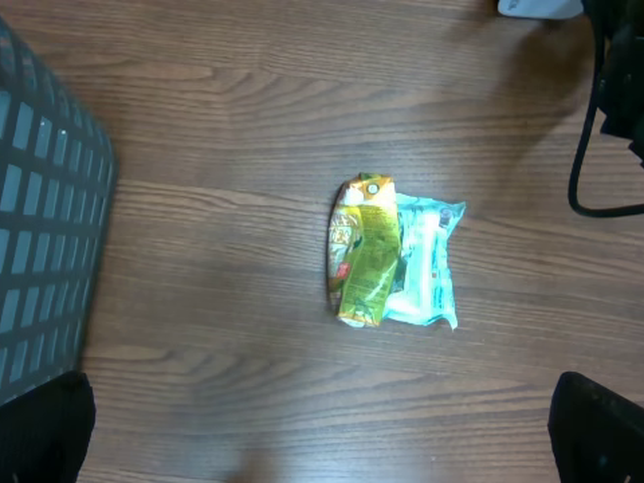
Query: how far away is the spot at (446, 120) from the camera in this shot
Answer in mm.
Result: 447
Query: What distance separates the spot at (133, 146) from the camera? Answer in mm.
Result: 432
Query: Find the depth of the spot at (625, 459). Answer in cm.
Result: 6.8
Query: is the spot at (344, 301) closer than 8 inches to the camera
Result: No
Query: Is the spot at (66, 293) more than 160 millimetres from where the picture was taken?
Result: Yes
